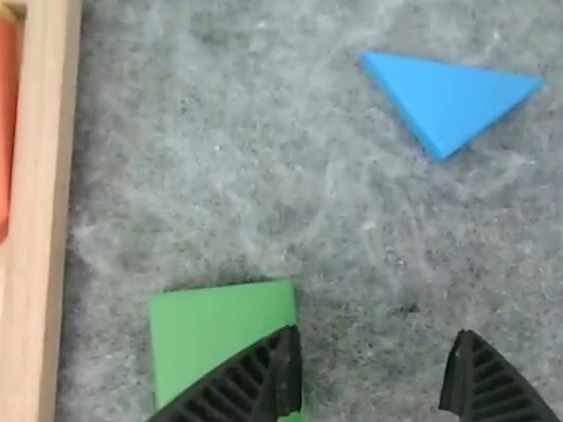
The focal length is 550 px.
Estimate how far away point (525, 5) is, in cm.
15.4
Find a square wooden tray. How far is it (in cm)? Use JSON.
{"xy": [3, 318], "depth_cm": 13.6}
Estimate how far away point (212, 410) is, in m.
0.098
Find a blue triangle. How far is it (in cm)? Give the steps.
Position in the image: (446, 103)
Edges: (437, 160), (452, 65)
Apparent span = √((452 − 437)² + (160 − 65)²) = 96 px
Actual span ≈ 2.5 cm
Distance from the camera = focal length × actual span ÷ apparent span = 550 × 2.5 ÷ 96 = 14.3 cm
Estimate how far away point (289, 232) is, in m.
0.147
